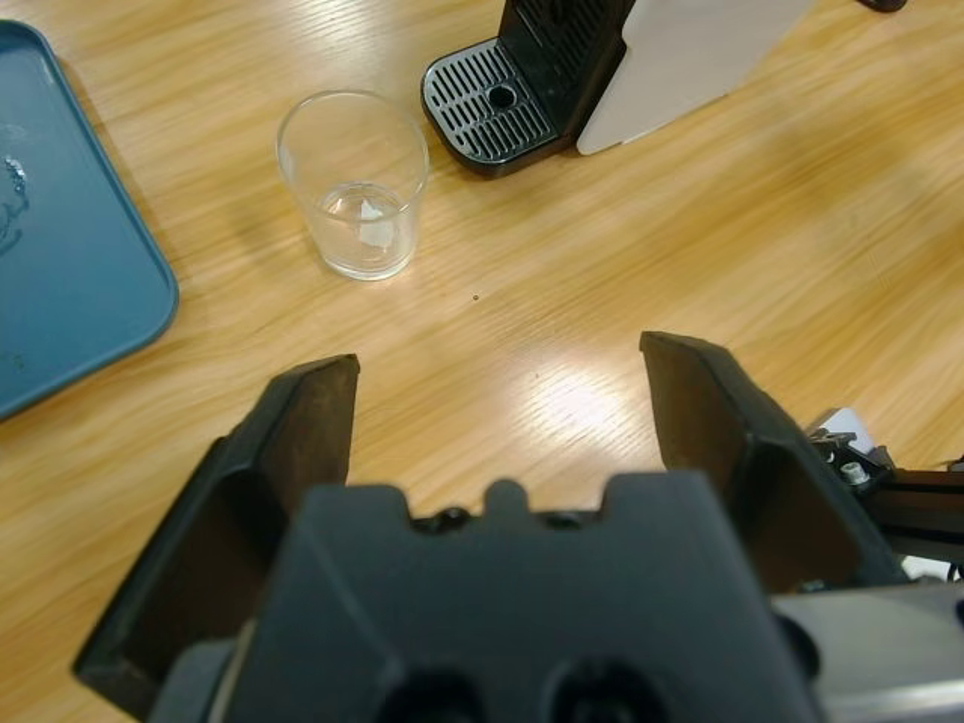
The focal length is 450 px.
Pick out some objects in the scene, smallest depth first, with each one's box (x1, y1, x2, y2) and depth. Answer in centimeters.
blue tray: [0, 21, 178, 419]; 25.7 cm
black white coffee machine: [422, 0, 810, 176]; 26.3 cm
clear drinking glass: [277, 90, 429, 280]; 29.5 cm

